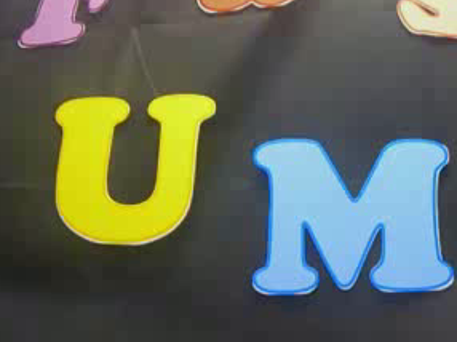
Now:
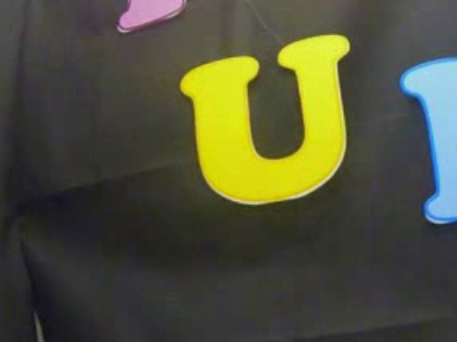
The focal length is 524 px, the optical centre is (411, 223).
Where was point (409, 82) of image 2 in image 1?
[262, 155]
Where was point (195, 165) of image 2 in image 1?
[51, 193]
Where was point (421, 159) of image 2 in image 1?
[257, 230]
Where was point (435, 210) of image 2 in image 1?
[262, 280]
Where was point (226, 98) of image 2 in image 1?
[92, 135]
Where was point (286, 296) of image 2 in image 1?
[108, 337]
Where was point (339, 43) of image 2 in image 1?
[207, 105]
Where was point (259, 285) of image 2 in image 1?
[85, 321]
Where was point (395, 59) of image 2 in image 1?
[255, 130]
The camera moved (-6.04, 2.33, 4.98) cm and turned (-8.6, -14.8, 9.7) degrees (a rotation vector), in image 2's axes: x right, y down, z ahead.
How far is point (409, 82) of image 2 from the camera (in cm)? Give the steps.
Match in image 1: (262, 155)
Lens distortion: too large to triangulate
Depth ~ 87.8 cm
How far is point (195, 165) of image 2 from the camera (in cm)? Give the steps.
Match in image 1: (51, 193)
Lens distortion: too large to triangulate
Depth ~ 92.4 cm
